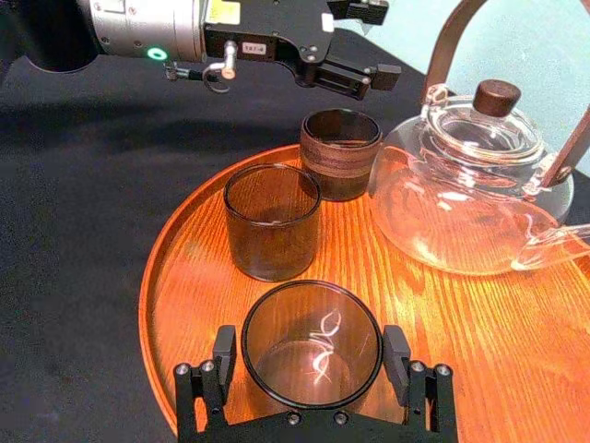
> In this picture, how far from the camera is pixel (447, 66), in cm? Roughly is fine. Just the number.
27
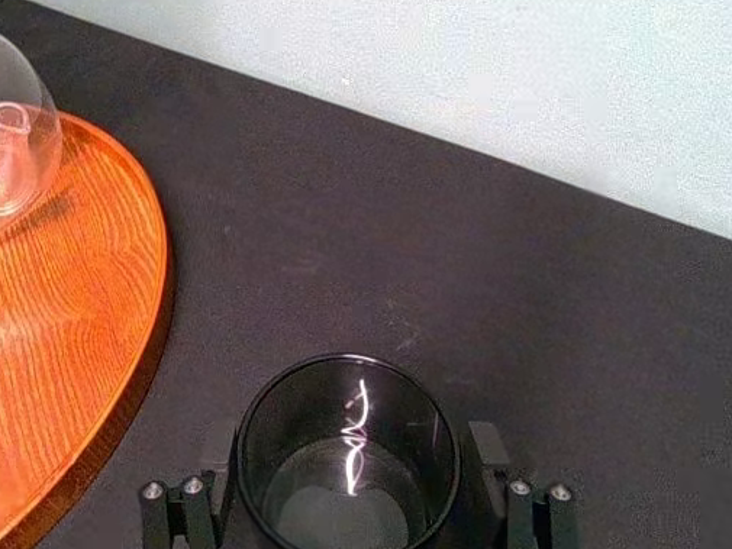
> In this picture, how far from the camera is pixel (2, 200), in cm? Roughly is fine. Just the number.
26
